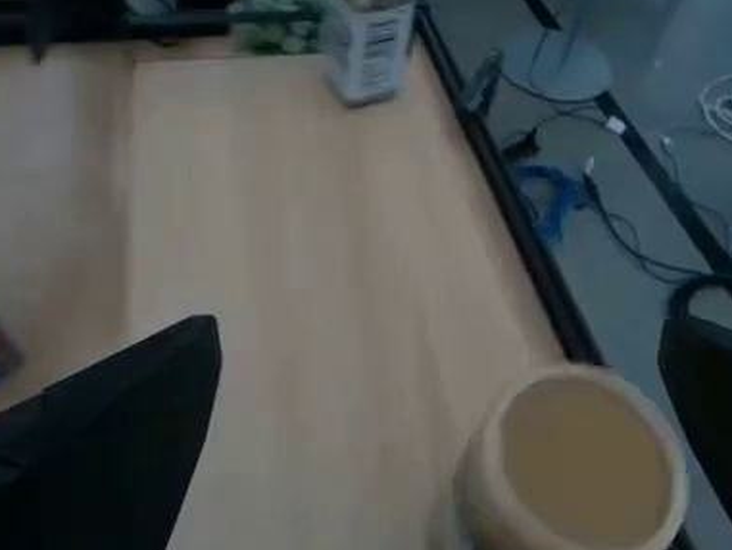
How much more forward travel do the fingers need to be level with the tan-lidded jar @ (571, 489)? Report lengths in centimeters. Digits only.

3.8

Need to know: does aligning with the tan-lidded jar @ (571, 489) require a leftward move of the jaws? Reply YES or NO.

NO.

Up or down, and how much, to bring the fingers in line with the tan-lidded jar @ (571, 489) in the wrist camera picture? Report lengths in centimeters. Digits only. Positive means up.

-6.7

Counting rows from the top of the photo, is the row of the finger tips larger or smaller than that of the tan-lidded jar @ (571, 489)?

Smaller.

